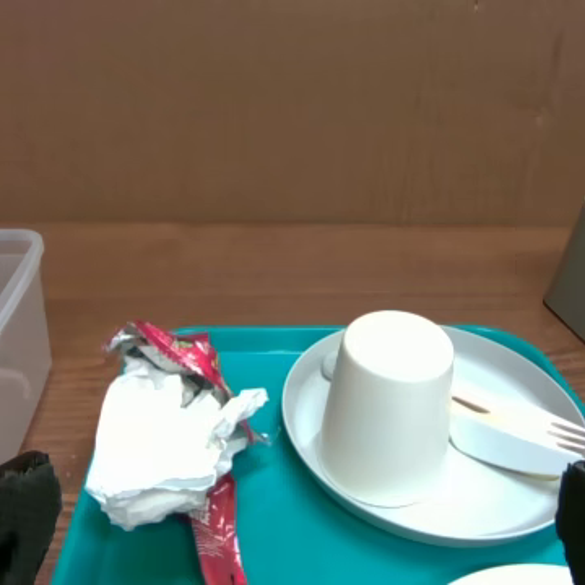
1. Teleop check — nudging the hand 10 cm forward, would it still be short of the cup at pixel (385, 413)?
yep
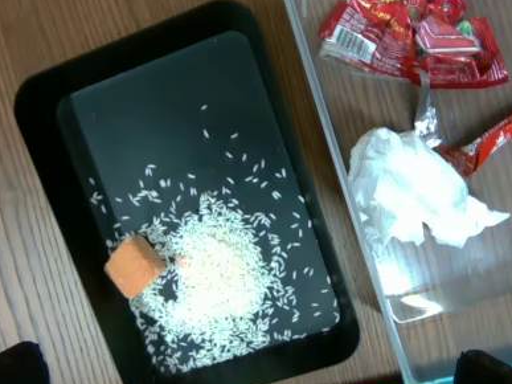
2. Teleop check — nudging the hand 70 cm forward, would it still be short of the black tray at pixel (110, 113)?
nope
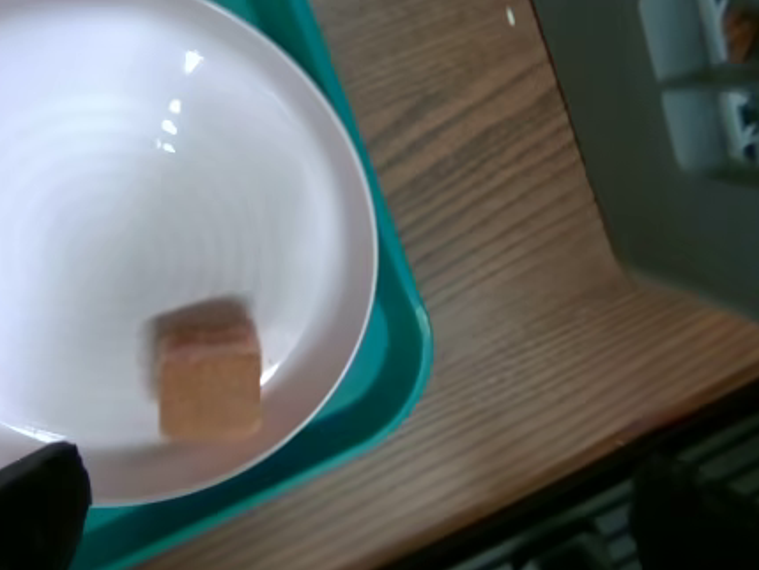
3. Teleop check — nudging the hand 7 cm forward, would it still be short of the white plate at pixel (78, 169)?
yep
